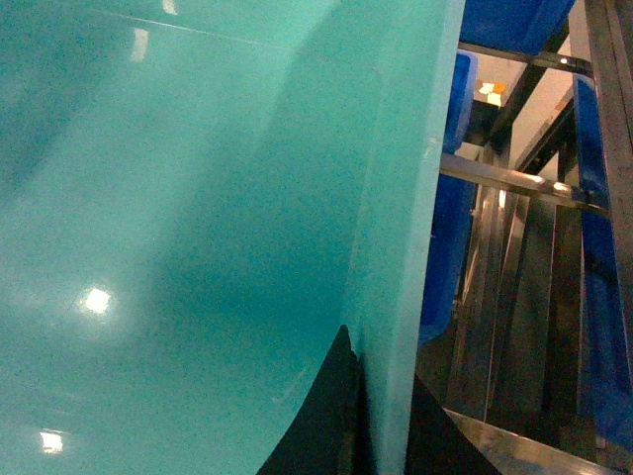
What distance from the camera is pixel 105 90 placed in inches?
7.96

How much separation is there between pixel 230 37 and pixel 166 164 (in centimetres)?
7.8

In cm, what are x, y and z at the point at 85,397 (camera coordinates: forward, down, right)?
(15.4, 5.9, -9.2)

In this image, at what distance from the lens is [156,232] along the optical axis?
0.588 feet

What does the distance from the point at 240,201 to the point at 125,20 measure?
125mm

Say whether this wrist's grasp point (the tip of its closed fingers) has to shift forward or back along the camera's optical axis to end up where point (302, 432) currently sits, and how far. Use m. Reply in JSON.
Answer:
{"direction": "back", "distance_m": 0.034}

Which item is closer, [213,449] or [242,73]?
[213,449]

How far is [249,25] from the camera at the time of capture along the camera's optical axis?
20.4 centimetres

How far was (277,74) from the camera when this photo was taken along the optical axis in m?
0.202

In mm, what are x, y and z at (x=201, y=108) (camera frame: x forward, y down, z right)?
(199, -69, -61)

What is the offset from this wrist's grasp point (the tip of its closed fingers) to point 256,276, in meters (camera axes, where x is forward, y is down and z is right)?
(0.072, -0.009, -0.038)

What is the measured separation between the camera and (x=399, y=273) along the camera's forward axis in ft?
0.250

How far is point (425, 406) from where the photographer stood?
0.242ft

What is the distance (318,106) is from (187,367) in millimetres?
135

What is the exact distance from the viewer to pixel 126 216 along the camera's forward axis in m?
0.181

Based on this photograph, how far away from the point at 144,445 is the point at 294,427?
11.1cm

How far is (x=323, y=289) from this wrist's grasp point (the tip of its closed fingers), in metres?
0.069

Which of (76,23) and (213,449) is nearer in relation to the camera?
(213,449)

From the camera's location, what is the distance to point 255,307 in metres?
0.169

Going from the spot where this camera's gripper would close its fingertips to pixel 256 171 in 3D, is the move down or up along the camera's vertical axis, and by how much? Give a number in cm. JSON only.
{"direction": "up", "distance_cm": 5.8}

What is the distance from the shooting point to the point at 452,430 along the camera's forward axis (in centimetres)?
6.9

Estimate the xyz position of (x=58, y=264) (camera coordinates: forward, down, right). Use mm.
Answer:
(172, 8, -115)

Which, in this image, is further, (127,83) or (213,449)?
(127,83)

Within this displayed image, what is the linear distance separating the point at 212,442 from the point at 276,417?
0.026 m

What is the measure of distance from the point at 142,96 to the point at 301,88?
81 mm
